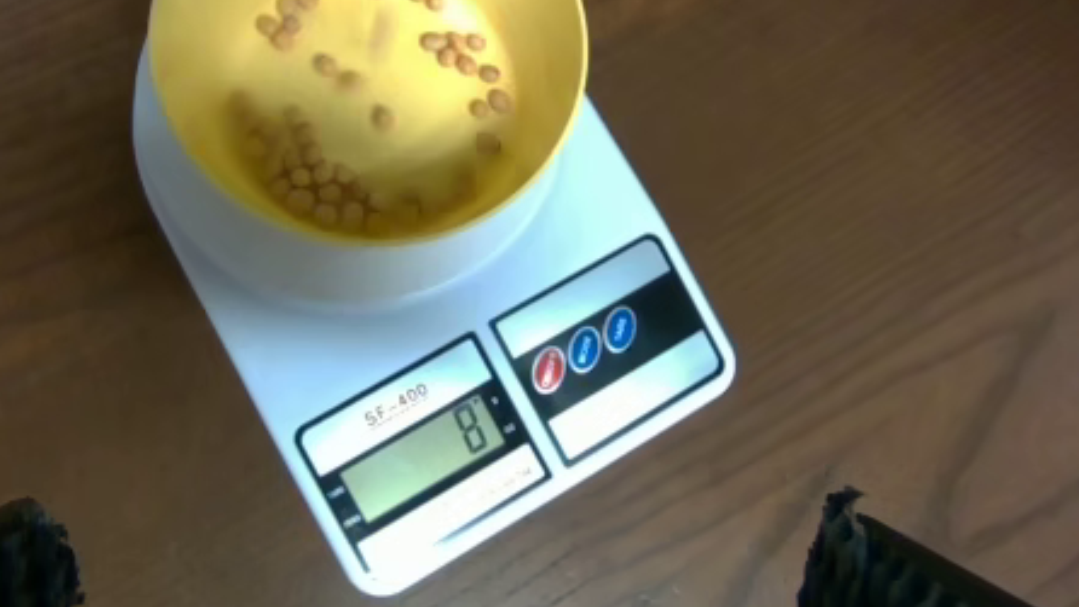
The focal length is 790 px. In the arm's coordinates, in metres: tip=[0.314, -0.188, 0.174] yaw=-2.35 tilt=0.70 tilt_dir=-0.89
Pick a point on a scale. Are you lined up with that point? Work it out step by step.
Scale: pixel (330, 339)
Where the gripper would land if it went straight down: (391, 506)
Gap right in the image ~ -0.021 m
Gap up in the image ~ 0.052 m
Image right, in the arm's axes = (cos(yaw), sin(yaw)) = (cos(-2.35), sin(-2.35)) = (-0.703, -0.711)
Image up, in the arm's axes = (-sin(yaw), cos(yaw)) = (0.711, -0.703)
Move = gap right * image right + gap up * image up = -0.021 * (-0.703, -0.711) + 0.052 * (0.711, -0.703) = (0.052, -0.022) m
Goal = tip + move = (0.314, -0.188) + (0.052, -0.022) = (0.366, -0.210) m
Length of the move = sqrt(0.052**2 + (-0.022)**2) = 0.056 m
Lined up (within 0.02 m)? 0.056 >= 0.02, so no
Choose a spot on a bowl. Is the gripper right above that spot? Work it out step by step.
Bowl: pixel (209, 42)
Where the gripper would land if it went straight down: (391, 506)
Gap right in the image ~ -0.059 m
Gap up in the image ~ 0.133 m
Image right, in the arm's axes = (cos(yaw), sin(yaw)) = (cos(-2.35), sin(-2.35)) = (-0.703, -0.711)
Image up, in the arm's axes = (-sin(yaw), cos(yaw)) = (0.711, -0.703)
Move = gap right * image right + gap up * image up = -0.059 * (-0.703, -0.711) + 0.133 * (0.711, -0.703) = (0.136, -0.052) m
Goal = tip + move = (0.314, -0.188) + (0.136, -0.052) = (0.450, -0.240) m
Length of the move = sqrt(0.136**2 + (-0.052)**2) = 0.146 m
Lined up (within 0.02 m)? 0.146 >= 0.02, so no
